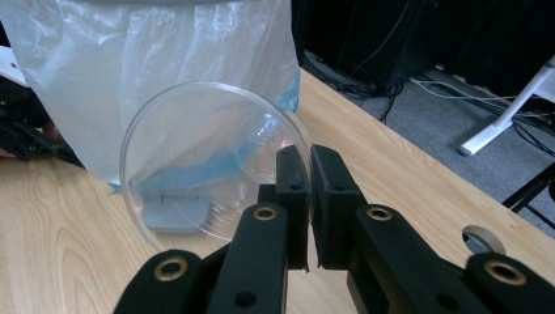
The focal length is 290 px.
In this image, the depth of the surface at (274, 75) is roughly 25 centimetres.
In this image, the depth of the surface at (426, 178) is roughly 41 centimetres.
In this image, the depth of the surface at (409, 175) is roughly 41 centimetres.
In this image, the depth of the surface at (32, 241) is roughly 29 centimetres.
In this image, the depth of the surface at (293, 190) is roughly 8 centimetres.
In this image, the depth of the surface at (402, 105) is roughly 163 centimetres.
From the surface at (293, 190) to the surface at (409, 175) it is 38 centimetres.
